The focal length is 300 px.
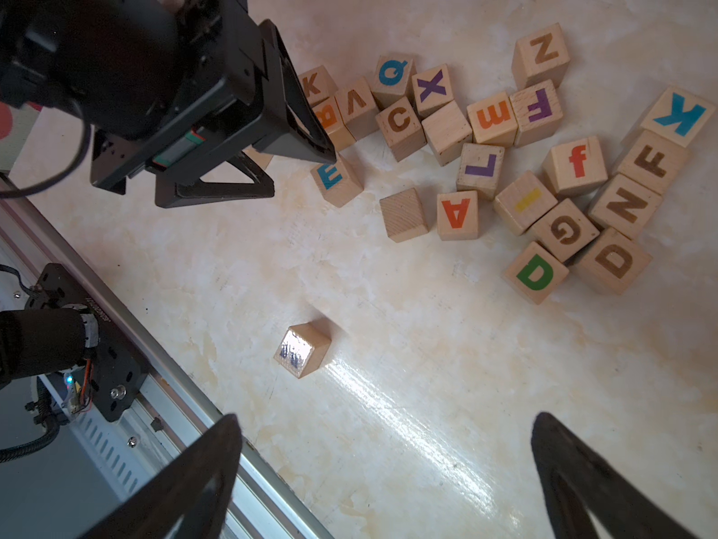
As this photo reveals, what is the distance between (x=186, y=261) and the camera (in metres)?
0.335

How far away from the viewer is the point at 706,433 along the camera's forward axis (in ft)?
0.590

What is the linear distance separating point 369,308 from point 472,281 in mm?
89

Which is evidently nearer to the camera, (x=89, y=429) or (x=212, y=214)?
(x=212, y=214)

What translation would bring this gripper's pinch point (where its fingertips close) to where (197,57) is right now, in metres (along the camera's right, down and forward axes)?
(-0.071, -0.127, 0.027)

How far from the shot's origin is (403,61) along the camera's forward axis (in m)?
0.239

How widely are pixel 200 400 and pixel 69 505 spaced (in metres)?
0.204

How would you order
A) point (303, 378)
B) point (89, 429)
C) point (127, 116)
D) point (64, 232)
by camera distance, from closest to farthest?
point (127, 116) → point (303, 378) → point (89, 429) → point (64, 232)

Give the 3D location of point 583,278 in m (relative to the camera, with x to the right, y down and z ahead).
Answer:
(0.159, 0.006, 0.202)

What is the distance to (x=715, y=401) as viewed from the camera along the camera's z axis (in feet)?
0.588

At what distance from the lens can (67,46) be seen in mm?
100

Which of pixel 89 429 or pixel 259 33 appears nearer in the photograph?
pixel 259 33

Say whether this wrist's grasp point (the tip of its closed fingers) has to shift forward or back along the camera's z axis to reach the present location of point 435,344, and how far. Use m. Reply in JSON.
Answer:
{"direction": "forward", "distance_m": 0.146}

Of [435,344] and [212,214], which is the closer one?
[435,344]

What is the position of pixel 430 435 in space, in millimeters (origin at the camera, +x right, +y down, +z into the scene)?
(57, 122, 237)

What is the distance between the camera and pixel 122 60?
0.362 ft

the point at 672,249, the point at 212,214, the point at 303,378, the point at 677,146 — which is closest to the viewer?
the point at 677,146

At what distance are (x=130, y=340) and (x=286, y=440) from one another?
20.8 centimetres

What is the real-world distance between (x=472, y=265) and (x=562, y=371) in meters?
0.095

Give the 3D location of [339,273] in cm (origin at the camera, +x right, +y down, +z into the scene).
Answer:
(-1.7, 0.3, 27.5)

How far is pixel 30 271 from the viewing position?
1.303ft

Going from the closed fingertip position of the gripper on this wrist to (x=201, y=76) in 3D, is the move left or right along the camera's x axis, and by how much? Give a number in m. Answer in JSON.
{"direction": "left", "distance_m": 0.068}

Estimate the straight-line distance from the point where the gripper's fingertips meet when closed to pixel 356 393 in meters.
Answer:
0.172

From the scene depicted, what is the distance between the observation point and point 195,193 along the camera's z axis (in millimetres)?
185

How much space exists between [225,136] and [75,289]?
34.9 cm

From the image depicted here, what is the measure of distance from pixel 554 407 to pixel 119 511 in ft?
0.798

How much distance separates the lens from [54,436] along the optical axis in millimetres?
352
